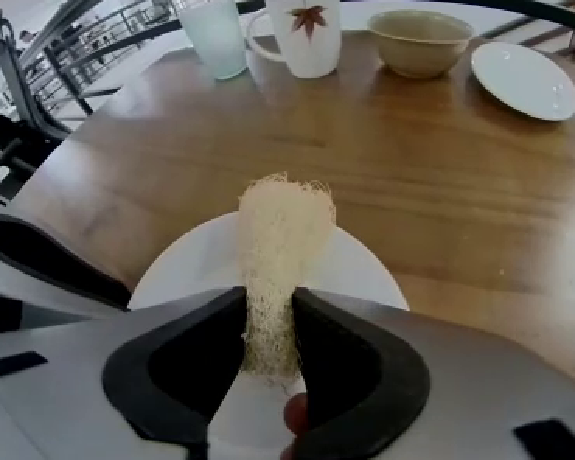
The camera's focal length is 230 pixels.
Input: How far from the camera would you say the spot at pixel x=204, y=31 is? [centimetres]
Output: 21.0 cm
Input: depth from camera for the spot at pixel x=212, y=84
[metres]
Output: 0.270 m
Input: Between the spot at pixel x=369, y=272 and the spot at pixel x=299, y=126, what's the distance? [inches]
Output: 5.4 in
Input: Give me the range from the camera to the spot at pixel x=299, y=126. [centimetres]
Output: 19.1 cm
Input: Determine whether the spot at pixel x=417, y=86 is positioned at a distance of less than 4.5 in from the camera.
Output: No
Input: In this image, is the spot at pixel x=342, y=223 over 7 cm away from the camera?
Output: Yes
